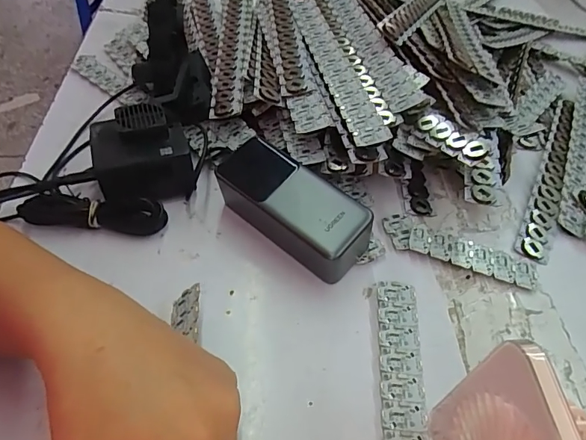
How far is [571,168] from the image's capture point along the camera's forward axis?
1.408 feet

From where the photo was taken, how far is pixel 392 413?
0.28 m

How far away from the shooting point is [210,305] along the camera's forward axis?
331mm

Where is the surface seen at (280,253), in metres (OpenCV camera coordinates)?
(-0.010, 0.028, 0.361)

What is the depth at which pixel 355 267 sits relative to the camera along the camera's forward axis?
1.162ft

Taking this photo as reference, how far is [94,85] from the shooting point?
0.49m

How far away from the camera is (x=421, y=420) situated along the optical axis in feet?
0.92

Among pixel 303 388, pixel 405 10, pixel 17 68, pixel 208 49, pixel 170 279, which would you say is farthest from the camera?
pixel 17 68

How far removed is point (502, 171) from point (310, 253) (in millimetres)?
186

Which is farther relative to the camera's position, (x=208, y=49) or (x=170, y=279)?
(x=208, y=49)

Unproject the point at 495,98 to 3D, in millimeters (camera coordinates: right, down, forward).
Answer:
(182, -109, 383)

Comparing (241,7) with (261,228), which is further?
(241,7)

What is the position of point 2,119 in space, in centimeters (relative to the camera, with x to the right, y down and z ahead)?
(-105.5, -36.7, 160.4)

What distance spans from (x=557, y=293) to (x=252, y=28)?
0.41 m

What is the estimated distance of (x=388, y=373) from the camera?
299 mm

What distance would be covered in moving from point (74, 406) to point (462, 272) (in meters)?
0.29

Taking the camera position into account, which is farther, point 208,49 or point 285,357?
point 208,49

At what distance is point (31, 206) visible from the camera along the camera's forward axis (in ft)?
1.17

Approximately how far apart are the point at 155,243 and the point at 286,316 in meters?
0.13

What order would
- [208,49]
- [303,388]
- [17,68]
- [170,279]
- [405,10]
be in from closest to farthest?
[303,388]
[170,279]
[405,10]
[208,49]
[17,68]

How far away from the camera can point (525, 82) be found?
21.41 inches

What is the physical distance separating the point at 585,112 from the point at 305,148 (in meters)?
0.34

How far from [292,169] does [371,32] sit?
0.18 meters
